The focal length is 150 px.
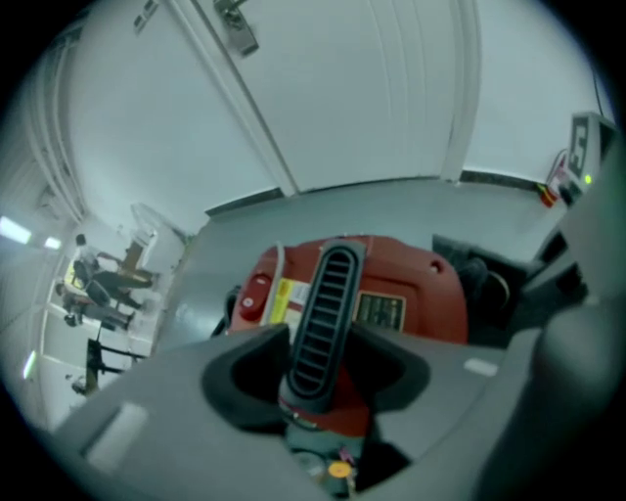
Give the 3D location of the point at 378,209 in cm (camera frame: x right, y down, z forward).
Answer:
(31.3, -20.3, 67.2)

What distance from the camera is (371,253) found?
13.4 centimetres

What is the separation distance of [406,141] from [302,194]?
0.666 meters

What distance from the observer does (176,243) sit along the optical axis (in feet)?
5.463

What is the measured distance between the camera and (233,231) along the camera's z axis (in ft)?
3.280

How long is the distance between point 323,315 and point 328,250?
1.88 inches

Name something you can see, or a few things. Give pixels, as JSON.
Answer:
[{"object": "black ribbed handle", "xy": [326, 294]}]

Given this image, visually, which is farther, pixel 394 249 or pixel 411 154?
pixel 411 154

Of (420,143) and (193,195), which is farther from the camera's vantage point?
(193,195)

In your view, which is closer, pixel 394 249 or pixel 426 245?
pixel 394 249

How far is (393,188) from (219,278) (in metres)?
1.138

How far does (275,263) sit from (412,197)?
2.553 feet

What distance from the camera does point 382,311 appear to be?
10.6cm

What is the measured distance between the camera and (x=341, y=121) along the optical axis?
527mm

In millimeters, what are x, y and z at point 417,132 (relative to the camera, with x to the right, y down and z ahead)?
(483, -557, 490)

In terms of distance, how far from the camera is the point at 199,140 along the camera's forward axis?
625 millimetres

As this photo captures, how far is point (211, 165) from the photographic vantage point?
0.792 m

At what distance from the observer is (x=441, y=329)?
0.260 feet
